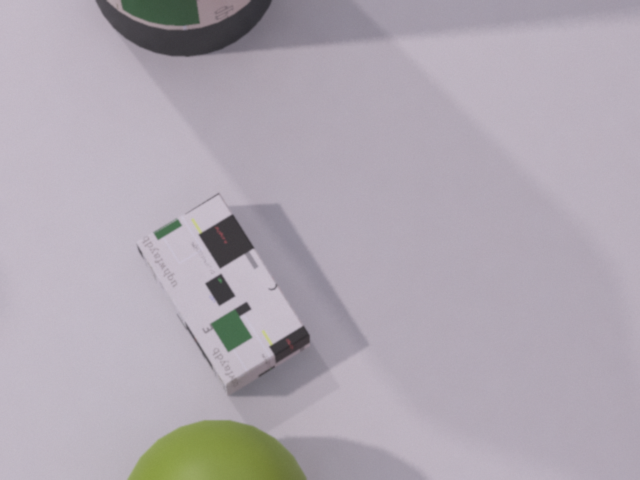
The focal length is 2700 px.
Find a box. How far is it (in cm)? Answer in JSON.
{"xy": [223, 294], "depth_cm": 117.7}
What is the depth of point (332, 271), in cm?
120.5
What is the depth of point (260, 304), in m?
1.176
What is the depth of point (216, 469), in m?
1.110
